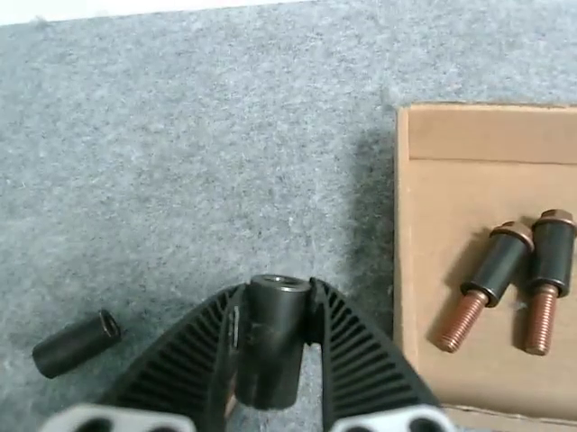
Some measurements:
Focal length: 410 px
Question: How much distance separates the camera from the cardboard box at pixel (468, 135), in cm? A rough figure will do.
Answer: Roughly 23 cm.

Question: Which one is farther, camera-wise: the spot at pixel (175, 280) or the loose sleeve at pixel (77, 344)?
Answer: It would be the spot at pixel (175, 280).

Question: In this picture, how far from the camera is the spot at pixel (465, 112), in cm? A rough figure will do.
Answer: Around 22 cm.

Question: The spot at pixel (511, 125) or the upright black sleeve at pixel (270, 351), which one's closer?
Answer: The upright black sleeve at pixel (270, 351) is nearer.

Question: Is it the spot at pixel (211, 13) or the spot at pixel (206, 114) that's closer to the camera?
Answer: The spot at pixel (206, 114) is closest.

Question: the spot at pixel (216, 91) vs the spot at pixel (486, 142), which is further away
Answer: I'd go with the spot at pixel (216, 91).

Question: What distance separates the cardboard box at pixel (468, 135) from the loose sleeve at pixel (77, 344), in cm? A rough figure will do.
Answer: 23 cm

